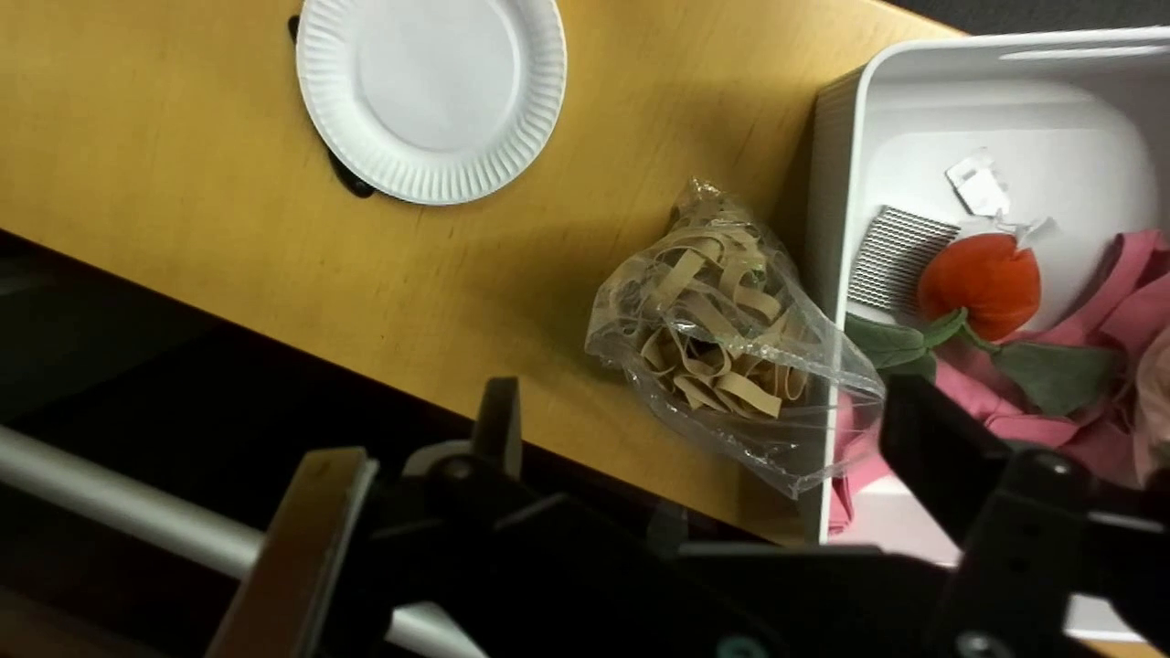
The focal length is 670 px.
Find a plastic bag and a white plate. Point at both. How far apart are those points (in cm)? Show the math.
Plastic bag: at (745, 368), depth ≈ 43.1 cm
White plate: at (432, 74), depth ≈ 55.7 cm
Difference in the image plane ≈ 33.0 cm
Depth difference = 55.7 - 43.1 = 12.6 cm
Total distance = √(difference in the image plane² + depth difference²) = √(33.0² + 12.6²) = 35.3 cm
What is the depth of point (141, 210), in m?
0.629
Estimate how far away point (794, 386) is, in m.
0.442
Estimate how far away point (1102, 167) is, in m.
0.513
